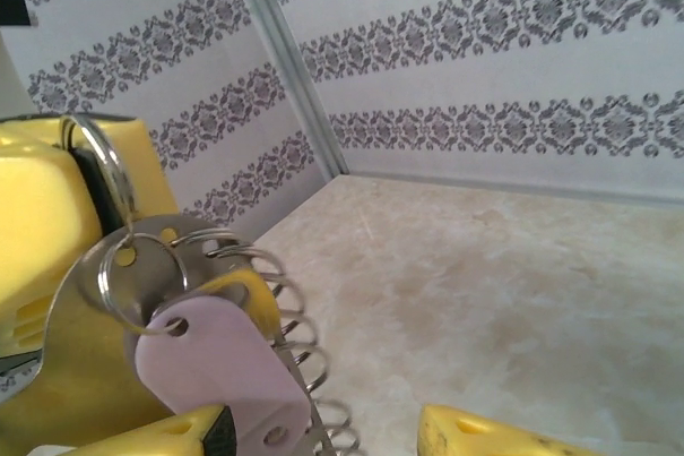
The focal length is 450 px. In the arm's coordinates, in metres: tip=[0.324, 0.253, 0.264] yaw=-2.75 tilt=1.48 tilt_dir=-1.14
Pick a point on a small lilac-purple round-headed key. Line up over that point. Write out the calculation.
Small lilac-purple round-headed key: at (221, 362)
Where the gripper would land: (325, 427)
Gap right in the picture ≈ -0.010 m
Gap up in the picture ≈ 0.000 m
Picture right, in the arm's axes = (cos(yaw), sin(yaw)) = (cos(-2.75), sin(-2.75)) = (-0.924, -0.382)
Picture up, in the arm's axes = (-sin(yaw), cos(yaw)) = (0.382, -0.924)
Move = gap right × picture right + gap up × picture up = -0.010 × (-0.924, -0.382) + 0.000 × (0.382, -0.924) = (0.009, 0.004) m
New position = tip + move = (0.324, 0.253) + (0.009, 0.004) = (0.333, 0.257) m
Length of the move = √(0.009² + 0.004²) = 0.010 m
Lined up already (within 0.02 m)? 0.010 < 0.02, so yes
